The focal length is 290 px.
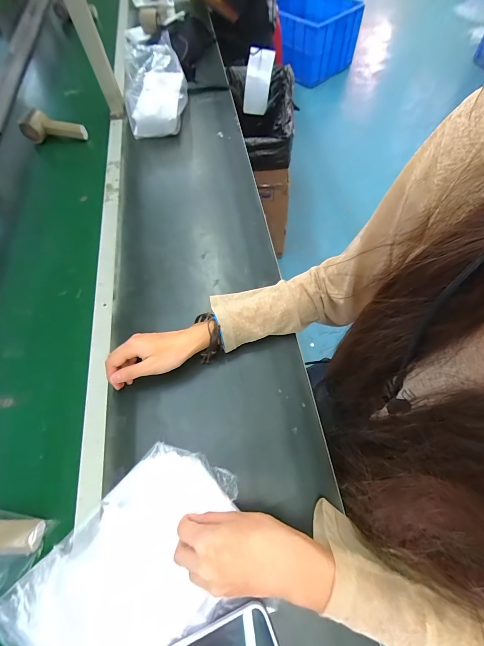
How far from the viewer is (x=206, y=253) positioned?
55.8 cm

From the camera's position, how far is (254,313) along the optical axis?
0.436 metres

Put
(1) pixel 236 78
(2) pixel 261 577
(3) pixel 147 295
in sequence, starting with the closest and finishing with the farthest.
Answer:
(2) pixel 261 577 → (3) pixel 147 295 → (1) pixel 236 78

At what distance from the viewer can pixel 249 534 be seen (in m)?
0.277

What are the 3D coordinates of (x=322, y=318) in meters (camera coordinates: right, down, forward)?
(0.130, -0.008, 0.463)

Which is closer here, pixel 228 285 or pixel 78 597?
pixel 78 597

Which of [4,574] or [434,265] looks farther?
[4,574]

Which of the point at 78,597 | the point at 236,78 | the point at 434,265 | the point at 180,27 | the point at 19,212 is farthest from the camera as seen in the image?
the point at 19,212

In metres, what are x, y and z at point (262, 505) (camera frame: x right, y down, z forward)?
(0.027, 0.237, 0.375)

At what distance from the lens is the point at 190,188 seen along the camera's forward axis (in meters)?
0.640

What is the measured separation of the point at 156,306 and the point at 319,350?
2.738ft

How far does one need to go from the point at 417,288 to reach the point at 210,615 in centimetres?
39.7

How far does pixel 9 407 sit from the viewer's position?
43.9cm

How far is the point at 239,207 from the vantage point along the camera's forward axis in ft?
2.058

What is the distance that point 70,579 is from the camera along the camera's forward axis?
1.056ft

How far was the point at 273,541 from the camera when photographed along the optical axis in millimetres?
272

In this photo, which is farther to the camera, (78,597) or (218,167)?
(218,167)

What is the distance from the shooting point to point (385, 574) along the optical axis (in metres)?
0.266

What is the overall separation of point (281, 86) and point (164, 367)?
1.169m

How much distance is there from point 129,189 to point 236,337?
1.477 feet

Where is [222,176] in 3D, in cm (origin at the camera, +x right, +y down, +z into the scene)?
(-4.6, -33.7, 66.2)

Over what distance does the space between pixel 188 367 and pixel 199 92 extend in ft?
2.665

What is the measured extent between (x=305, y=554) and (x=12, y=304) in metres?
0.573
